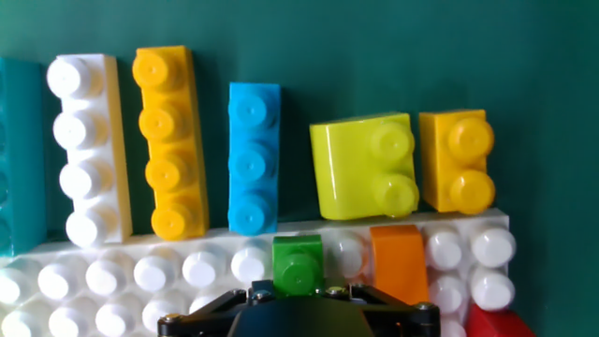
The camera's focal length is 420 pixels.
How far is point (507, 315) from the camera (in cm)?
29.3
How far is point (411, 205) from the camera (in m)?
0.252
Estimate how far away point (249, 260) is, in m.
0.280
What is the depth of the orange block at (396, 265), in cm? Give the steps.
Real size ≈ 3.3 cm
Opposite edges: (373, 267), (424, 263)
Size in the image = √((424 − 373)² + (267 − 263)²) = 51 px
Distance = focal length × real size ÷ size in the image = 420 × 3.3 ÷ 51 = 27.2 cm
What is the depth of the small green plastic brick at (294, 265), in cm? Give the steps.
Real size ≈ 2.7 cm
Opposite edges: (274, 266), (323, 264)
Size in the image = √((323 − 274)² + (266 − 264)²) = 49 px
Distance = focal length × real size ÷ size in the image = 420 × 2.7 ÷ 49 = 23.1 cm
